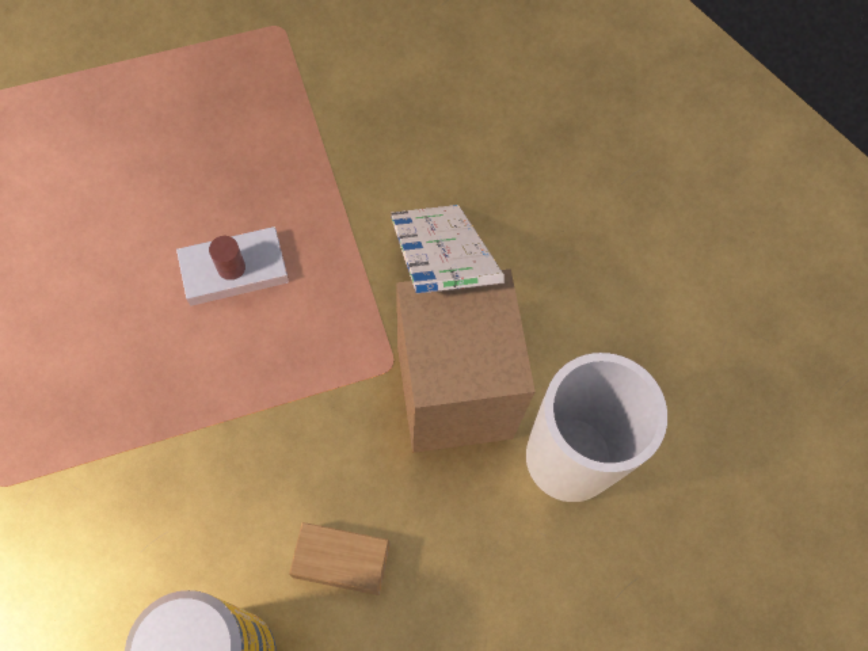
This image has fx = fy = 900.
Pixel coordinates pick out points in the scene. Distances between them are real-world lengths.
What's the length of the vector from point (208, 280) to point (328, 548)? 200 millimeters
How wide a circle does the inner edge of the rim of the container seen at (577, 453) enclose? 57 millimeters
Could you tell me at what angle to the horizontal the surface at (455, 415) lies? 90 deg
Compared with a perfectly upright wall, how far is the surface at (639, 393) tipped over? 1 deg
